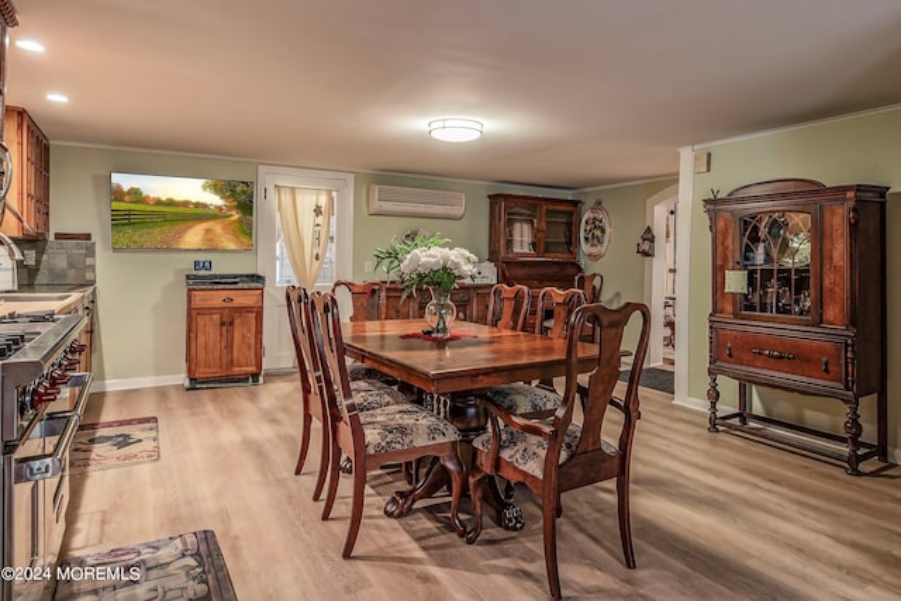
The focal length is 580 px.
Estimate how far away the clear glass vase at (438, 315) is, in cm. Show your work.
Edges: (443, 291), (435, 337)
Real size ~ 25.8 cm
Size in pixels = sqrt((443 - 435)**2 + (337 - 291)**2) = 47 px
Depth = focal length * real size / size in pixels = 580 * 25.8 / 47 = 318.4 cm
